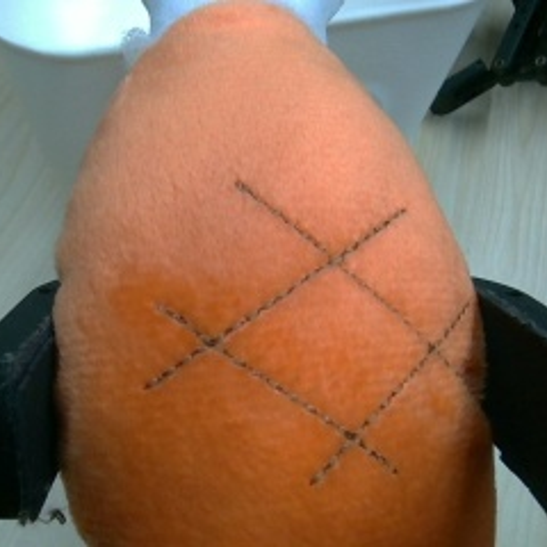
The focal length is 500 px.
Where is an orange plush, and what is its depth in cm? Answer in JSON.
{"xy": [265, 315], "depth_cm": 6.6}
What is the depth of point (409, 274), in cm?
7.2
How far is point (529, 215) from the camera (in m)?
0.299
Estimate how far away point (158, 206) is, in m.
0.069
